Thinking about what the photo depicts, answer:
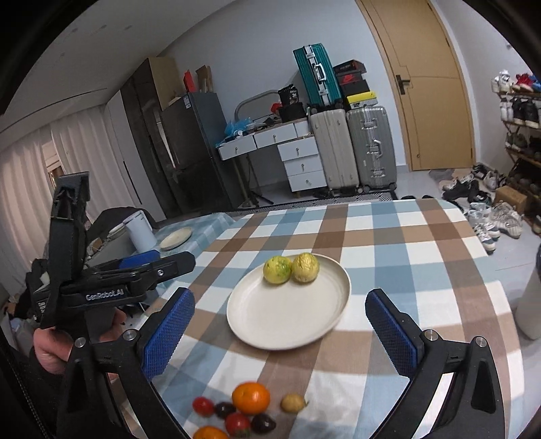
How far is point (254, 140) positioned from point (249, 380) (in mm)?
1905

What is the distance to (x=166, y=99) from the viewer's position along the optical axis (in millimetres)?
1872

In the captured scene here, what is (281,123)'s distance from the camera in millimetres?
1769

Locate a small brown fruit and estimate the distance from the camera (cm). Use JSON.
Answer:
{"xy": [292, 403], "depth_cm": 16.3}

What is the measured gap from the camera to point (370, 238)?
0.407m

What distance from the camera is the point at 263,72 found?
1.788m

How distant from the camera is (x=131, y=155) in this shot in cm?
240.6

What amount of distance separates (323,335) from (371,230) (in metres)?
0.272

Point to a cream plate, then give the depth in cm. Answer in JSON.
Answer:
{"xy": [281, 321], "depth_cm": 29.2}

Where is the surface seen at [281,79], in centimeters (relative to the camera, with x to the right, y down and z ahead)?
(0.9, -167.5, 178.6)

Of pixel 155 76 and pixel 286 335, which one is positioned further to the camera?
pixel 155 76

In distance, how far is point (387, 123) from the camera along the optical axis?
4.398 ft

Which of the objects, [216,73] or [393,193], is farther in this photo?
[216,73]

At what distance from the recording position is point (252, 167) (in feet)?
7.899

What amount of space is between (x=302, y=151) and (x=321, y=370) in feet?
5.820

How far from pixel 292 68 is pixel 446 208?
2.151 m

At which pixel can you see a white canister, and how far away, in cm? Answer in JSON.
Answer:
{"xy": [140, 231], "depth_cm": 99.7}

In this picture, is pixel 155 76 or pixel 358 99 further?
pixel 155 76

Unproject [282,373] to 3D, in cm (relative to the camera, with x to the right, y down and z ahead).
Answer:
(0.2, 17.5, 21.8)

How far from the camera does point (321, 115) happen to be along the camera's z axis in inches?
59.04
